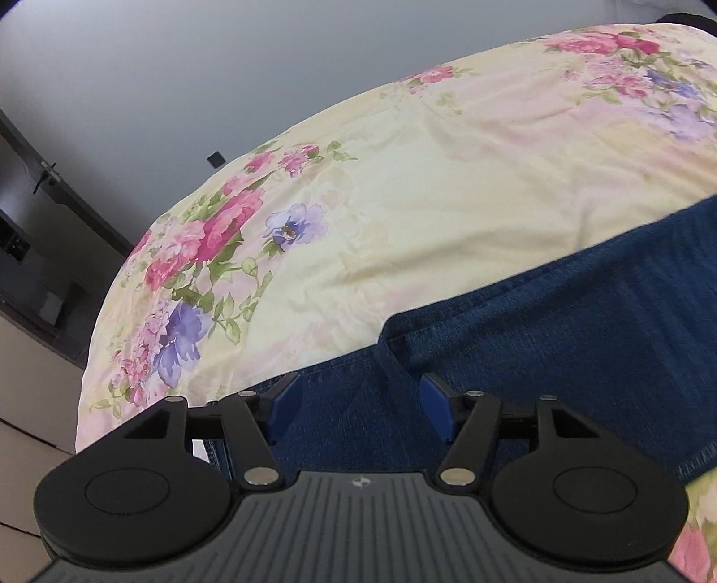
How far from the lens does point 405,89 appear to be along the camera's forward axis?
1.598 ft

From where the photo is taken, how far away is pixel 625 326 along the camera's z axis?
0.521ft

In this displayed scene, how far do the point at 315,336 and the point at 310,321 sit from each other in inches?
0.70

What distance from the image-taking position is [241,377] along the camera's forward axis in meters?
0.295

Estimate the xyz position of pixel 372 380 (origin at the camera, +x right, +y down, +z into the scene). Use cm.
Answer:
(0.9, 6.0, 23.8)

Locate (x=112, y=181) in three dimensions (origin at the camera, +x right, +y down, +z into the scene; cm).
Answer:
(-153.6, -73.0, 155.5)

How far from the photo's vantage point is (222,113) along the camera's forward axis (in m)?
1.407

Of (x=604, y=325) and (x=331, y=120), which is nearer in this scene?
(x=604, y=325)

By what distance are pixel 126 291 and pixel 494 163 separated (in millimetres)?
632

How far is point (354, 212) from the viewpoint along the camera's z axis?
13.98 inches

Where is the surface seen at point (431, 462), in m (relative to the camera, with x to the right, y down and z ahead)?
(0.046, 0.105, 0.193)

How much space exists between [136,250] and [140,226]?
163.3 centimetres

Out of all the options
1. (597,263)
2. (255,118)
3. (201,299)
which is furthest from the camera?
(255,118)

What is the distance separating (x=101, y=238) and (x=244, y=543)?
214.3cm

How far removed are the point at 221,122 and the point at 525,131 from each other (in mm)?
1614

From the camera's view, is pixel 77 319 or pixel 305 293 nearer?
pixel 305 293

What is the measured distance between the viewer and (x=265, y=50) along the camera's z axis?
46.43 inches

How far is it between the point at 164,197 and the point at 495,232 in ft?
6.791

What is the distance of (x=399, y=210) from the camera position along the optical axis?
330 mm

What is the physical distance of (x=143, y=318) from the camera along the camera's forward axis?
1.450 feet

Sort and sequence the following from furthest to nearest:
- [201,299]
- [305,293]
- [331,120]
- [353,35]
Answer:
[353,35] → [331,120] → [201,299] → [305,293]

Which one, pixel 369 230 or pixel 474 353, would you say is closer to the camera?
pixel 474 353

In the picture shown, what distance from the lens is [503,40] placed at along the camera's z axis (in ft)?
3.850
